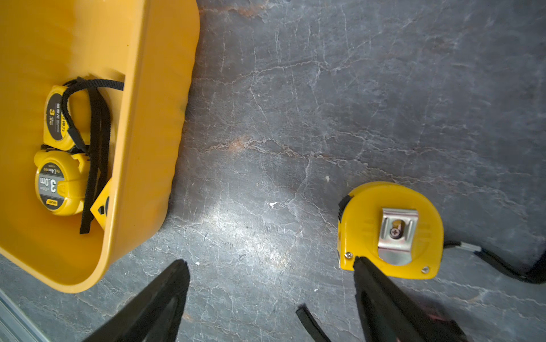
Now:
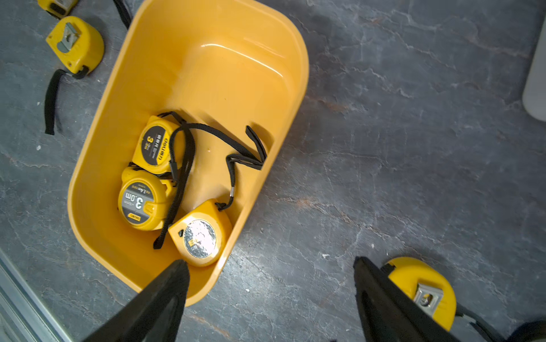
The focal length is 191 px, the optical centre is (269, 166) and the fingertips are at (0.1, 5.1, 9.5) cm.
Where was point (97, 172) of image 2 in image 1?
[7, 162]
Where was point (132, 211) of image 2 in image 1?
[49, 197]
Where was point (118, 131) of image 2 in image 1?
[16, 110]
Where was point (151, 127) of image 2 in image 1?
[50, 97]
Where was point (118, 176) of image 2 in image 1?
[31, 161]
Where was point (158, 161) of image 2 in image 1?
[62, 133]
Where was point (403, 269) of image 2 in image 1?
[362, 196]
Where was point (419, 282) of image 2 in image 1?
[384, 206]
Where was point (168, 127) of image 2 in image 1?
[62, 91]
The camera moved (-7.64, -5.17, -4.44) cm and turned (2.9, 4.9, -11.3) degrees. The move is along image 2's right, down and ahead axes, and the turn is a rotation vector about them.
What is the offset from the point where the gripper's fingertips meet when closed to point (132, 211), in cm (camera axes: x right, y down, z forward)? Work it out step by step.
In image 1: (49, 197)
Lens distortion: small
Corrected for the turn = (49, 197) rotated by (-2.9, -4.9, 11.3) degrees = (3, 160)
Disparity in x = 3 − 132 = -129 px
Pixels from centre = 3 − 269 = -266 px
Depth = (focal length × move right − pixels from centre × move ahead) ÷ disparity = (191 × (-7.64) − (-266) × (-4.44)) ÷ (-129) = (-1459.24 − 1181.04) ÷ (-129) = -2640.28 ÷ (-129) = 20.5 cm
Right of the camera ≈ -14.7 cm
Down from the camera ≈ 4.6 cm
Offset = (right, down, depth) − fingertips = (-14.7, 4.6, 20.5) − (0.1, 5.1, 9.5) = (-14.8, -0.5, 11.0) cm
Between the fingers? no
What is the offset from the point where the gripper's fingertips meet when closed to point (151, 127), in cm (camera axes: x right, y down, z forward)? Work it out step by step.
In image 1: (50, 97)
Lens distortion: small
Corrected for the turn = (50, 97) rotated by (-2.9, -4.9, 11.3) degrees = (34, 55)
Disparity in x = 34 − 151 = -117 px
Pixels from centre = 34 − 269 = -235 px
Depth = (focal length × move right − pixels from centre × move ahead) ÷ disparity = (191 × (-7.64) − (-235) × (-4.44)) ÷ (-117) = (-1459.24 − 1043.4) ÷ (-117) = -2502.64 ÷ (-117) = 21.4 cm
Right of the camera ≈ -13.1 cm
Down from the camera ≈ -4.0 cm
Offset = (right, down, depth) − fingertips = (-13.1, -4.0, 21.4) − (0.1, 5.1, 9.5) = (-13.2, -9.1, 11.9) cm
Between the fingers? no
